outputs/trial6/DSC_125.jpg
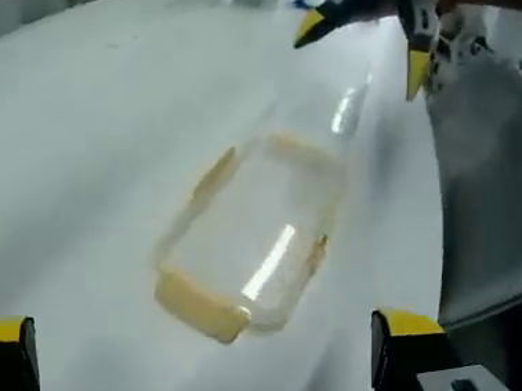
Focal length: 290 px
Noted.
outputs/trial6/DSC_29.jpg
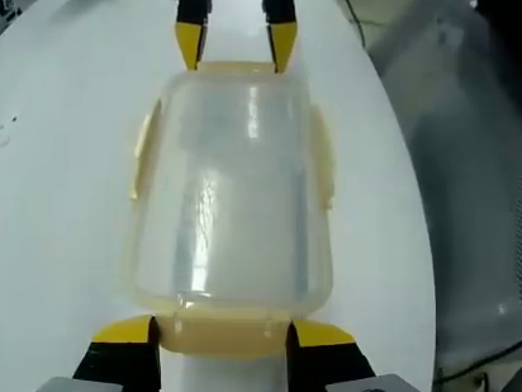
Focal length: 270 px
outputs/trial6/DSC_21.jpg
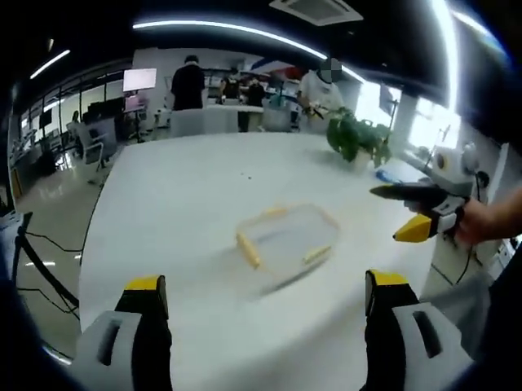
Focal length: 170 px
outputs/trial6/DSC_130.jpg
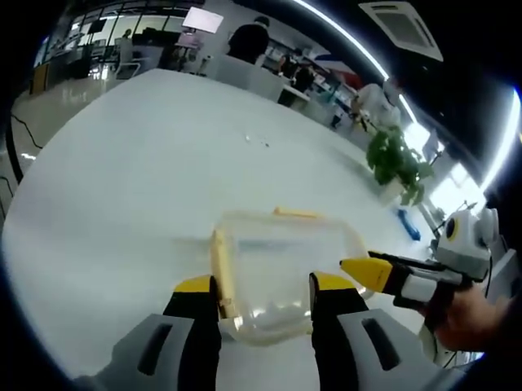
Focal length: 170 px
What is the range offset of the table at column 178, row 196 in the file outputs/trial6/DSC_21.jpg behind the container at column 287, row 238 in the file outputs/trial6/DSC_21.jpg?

6.6 cm.

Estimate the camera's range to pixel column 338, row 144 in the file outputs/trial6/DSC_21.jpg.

80.6 cm.

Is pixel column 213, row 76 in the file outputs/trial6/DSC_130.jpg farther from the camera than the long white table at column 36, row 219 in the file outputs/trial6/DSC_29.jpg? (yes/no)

Yes.

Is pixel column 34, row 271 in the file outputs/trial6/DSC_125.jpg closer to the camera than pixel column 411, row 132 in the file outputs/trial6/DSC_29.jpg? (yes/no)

Yes.

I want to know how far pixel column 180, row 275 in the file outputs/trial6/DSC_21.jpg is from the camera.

24.7 cm.

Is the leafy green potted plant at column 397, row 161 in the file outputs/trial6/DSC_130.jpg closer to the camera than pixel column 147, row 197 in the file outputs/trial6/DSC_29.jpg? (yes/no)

No.

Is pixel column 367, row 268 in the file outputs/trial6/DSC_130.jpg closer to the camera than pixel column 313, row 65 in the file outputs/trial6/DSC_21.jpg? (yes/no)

Yes.

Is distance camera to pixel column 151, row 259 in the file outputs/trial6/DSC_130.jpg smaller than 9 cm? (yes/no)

No.

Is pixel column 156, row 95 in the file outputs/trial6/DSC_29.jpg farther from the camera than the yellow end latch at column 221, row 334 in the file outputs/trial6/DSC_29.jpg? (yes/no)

Yes.

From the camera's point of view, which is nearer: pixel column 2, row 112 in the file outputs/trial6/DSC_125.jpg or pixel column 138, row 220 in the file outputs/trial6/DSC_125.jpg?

Pixel column 138, row 220 in the file outputs/trial6/DSC_125.jpg.

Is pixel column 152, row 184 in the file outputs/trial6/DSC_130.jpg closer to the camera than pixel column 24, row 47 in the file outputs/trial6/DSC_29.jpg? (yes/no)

Yes.

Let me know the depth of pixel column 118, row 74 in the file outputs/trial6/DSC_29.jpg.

33.4 cm.

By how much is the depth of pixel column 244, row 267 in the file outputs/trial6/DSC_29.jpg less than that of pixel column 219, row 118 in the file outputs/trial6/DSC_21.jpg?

81.9 cm.

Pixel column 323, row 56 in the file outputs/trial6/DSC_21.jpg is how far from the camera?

319.5 cm.

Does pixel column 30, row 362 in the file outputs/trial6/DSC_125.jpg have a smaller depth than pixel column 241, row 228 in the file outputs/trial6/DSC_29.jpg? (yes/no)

Yes.

